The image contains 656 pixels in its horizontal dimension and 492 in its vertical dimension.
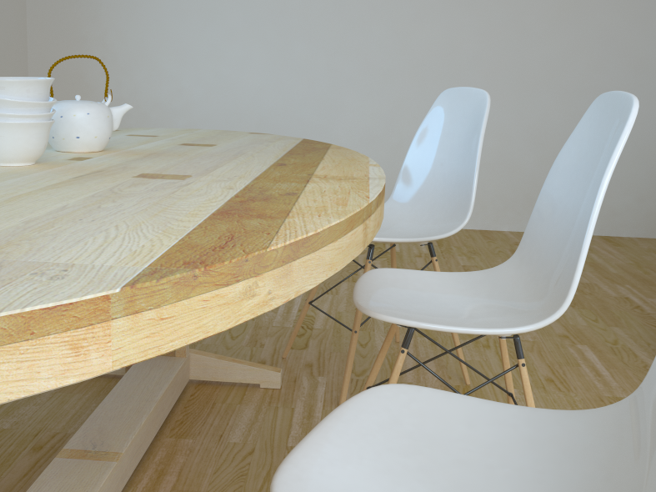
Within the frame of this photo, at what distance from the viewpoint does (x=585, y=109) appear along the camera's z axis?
4.61 meters

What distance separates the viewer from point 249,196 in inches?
42.5

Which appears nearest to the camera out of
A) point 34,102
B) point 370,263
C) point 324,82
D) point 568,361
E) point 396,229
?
point 34,102

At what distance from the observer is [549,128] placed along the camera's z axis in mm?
4640

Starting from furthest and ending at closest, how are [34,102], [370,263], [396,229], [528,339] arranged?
[528,339] → [396,229] → [370,263] → [34,102]

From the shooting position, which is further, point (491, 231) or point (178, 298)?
point (491, 231)

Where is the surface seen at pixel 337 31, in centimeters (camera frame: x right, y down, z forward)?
(6, -135, 458)

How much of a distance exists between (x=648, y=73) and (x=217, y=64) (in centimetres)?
269

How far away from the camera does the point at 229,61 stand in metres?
4.66

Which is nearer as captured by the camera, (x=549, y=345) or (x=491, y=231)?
(x=549, y=345)

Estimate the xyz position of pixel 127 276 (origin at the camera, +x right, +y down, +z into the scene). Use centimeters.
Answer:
(-17, 3, 62)

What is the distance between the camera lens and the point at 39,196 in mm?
1006

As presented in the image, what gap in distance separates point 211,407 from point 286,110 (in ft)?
9.69

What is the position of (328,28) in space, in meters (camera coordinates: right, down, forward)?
(0.01, -1.37, 4.58)

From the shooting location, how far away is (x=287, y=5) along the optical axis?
4.56m

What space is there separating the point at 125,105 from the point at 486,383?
0.99 metres

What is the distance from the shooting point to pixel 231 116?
15.5ft

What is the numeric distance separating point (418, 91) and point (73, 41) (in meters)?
2.24

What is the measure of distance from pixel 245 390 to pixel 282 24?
3019 millimetres

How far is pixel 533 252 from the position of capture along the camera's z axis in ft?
5.38

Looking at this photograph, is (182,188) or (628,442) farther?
(182,188)

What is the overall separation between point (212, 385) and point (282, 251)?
4.99 ft

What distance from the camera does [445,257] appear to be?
3989 mm
